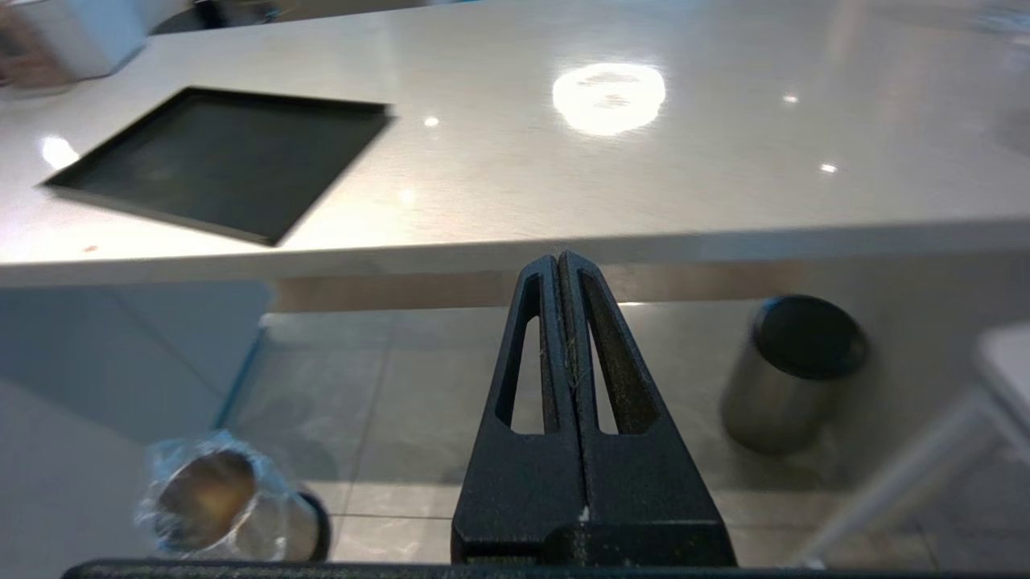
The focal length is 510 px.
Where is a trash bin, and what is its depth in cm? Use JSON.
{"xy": [806, 348], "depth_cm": 92.1}
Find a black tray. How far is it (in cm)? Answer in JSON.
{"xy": [220, 167], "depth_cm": 58.2}
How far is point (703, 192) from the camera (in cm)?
46.4
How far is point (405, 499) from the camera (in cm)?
110.3
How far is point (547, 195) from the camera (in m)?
0.487
